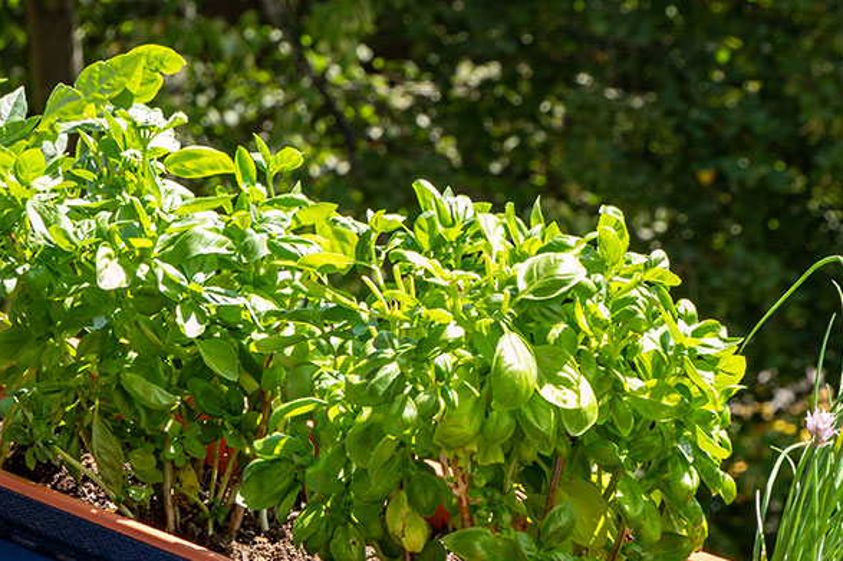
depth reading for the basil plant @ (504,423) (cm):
117
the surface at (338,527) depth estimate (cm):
126
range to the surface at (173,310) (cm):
132
